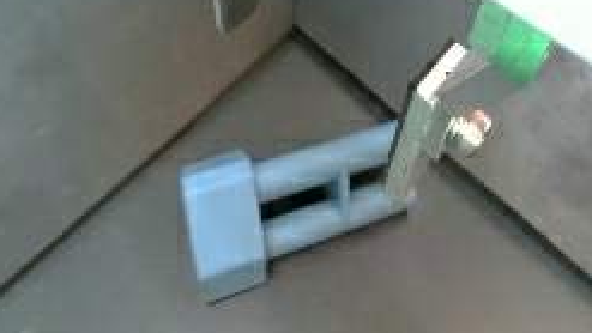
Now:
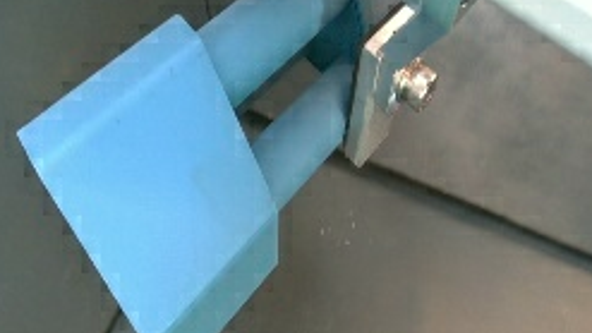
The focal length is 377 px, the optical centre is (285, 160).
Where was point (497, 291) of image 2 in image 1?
[514, 306]
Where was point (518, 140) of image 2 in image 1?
[584, 160]
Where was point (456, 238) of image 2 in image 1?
[485, 237]
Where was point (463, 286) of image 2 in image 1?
[477, 283]
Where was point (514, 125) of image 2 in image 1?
[581, 142]
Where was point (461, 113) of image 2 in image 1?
[522, 110]
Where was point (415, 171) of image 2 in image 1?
[459, 154]
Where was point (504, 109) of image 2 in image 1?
[574, 120]
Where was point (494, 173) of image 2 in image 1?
[546, 187]
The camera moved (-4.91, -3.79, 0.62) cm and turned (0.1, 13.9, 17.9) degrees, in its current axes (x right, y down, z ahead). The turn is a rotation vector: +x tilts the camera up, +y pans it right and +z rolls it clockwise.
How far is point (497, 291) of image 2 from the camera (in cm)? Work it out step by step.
Same point in image 1: (514, 306)
Lens distortion: small, but non-square pixels can throw off triangulation
Depth by eye ≈ 26.4 cm
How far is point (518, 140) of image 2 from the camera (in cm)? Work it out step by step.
Same point in image 1: (584, 160)
Lens distortion: small
Without the rotation = (584, 160) rotated by (-0.1, -13.9, -17.9) degrees = (446, 94)
Parallax in x = 446 - 518 = -72 px
Pixels from centre = 446 - 285 = 161 px
Depth = (focal length · move right - pixels from centre · move ahead) / parallax = (377 · (-4.91) - 161 · 0.62) / (-72) = (-1851.07 - 99.82) / (-72) = -1950.89 / (-72) = 27.1 cm
